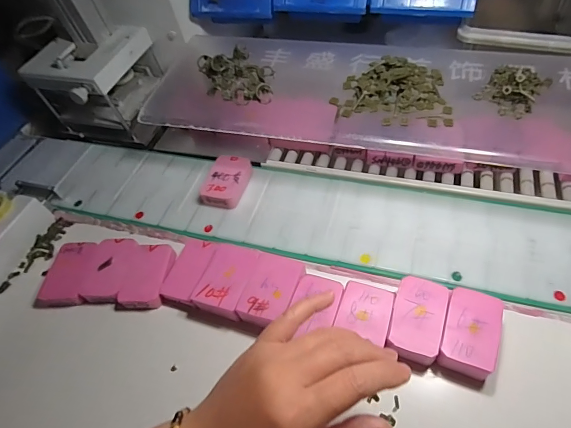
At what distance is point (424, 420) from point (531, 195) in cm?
29.0

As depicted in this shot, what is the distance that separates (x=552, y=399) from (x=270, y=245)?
30.3cm

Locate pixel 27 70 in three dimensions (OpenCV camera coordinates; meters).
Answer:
(-0.338, -0.190, 0.521)

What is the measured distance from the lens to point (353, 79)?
1.405ft

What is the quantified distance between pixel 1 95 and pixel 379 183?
1.947 ft

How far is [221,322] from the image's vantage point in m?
0.393

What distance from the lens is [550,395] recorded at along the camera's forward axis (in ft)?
0.992

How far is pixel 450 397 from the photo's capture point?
12.36 inches

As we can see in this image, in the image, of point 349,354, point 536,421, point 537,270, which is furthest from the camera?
point 537,270

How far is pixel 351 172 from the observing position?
0.491 metres

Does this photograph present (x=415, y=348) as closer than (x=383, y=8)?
Yes

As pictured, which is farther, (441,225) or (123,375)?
(123,375)

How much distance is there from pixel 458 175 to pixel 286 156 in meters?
0.231

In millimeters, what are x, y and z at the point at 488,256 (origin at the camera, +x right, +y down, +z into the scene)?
(215, 45, 377)

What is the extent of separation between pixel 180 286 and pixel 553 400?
364 mm

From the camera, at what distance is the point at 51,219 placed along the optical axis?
0.503 m

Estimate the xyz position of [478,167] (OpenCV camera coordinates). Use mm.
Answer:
(244, -59, 451)

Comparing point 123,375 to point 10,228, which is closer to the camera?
point 10,228

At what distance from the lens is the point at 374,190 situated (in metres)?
0.452

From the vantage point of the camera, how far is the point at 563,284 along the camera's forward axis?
0.346m

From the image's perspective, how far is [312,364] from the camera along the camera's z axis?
8.79 inches

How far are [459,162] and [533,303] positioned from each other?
0.183m

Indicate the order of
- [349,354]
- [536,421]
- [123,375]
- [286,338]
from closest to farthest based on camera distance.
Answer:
[349,354] < [286,338] < [536,421] < [123,375]
